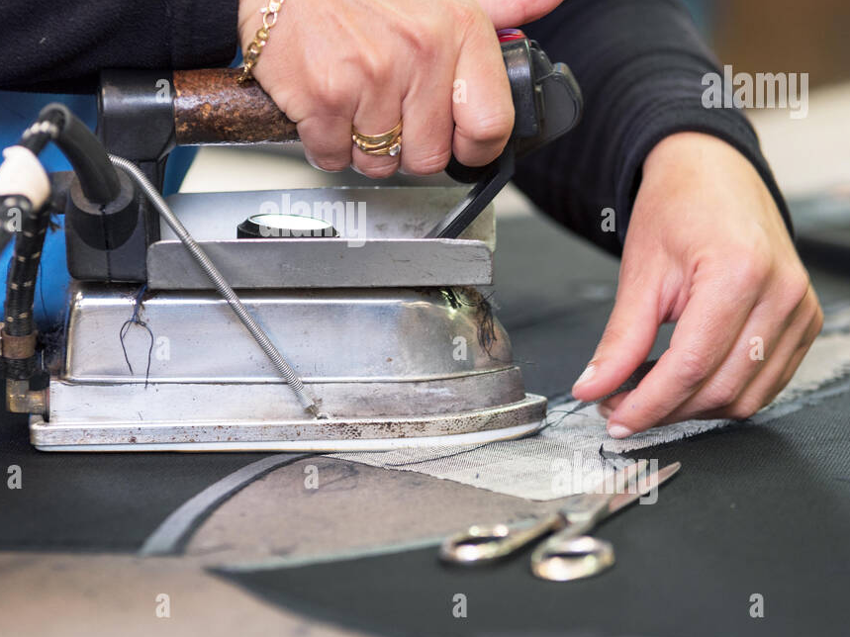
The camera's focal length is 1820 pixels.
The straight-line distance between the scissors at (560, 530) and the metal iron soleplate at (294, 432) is 127 mm.
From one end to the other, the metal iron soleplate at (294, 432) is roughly 195 mm.
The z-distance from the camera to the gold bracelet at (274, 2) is 686 mm.
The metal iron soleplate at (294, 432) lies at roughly 696 mm from the camera.
